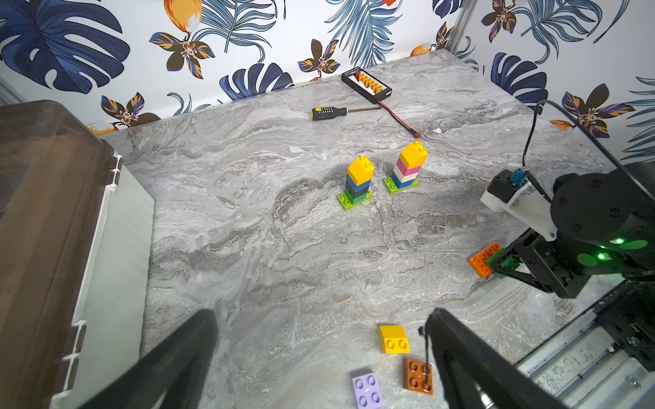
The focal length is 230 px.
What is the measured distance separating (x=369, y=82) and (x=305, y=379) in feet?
2.156

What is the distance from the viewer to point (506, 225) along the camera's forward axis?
433 mm

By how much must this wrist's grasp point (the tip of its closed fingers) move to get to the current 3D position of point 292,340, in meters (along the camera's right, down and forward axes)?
(-0.043, 0.148, 0.234)

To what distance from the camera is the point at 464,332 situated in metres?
0.080

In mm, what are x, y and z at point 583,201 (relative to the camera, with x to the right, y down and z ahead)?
(236, 7, 206)

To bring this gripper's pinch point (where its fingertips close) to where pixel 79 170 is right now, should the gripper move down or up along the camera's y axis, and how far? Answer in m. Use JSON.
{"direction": "up", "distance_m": 0.077}

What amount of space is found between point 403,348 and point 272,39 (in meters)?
0.683

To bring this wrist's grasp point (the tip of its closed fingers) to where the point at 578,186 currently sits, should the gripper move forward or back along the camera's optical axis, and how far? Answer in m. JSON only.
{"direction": "forward", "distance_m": 0.115}

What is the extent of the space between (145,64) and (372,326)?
0.690 m

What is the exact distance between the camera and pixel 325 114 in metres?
0.578

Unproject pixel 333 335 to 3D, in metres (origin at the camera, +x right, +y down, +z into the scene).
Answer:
(0.016, 0.194, 0.334)

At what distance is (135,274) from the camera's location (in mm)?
334

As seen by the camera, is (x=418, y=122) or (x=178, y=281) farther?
(x=418, y=122)

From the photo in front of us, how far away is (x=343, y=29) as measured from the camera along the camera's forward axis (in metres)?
0.653

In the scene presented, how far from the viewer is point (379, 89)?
63.5cm

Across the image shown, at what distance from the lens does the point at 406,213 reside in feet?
1.460

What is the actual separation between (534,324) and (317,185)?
409mm

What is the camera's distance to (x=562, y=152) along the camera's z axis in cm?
54.0

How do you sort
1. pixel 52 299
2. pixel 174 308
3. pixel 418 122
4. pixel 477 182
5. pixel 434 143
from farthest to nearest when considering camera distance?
1. pixel 418 122
2. pixel 434 143
3. pixel 477 182
4. pixel 174 308
5. pixel 52 299

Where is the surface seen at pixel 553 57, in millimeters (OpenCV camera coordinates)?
(622, -342, 612)

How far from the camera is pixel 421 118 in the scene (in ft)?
1.991

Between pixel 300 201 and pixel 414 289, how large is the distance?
0.249 m

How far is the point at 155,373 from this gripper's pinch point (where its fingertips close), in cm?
5.6

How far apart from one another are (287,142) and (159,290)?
0.363m

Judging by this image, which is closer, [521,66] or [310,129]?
[310,129]

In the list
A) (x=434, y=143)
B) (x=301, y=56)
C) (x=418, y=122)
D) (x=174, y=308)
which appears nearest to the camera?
(x=174, y=308)
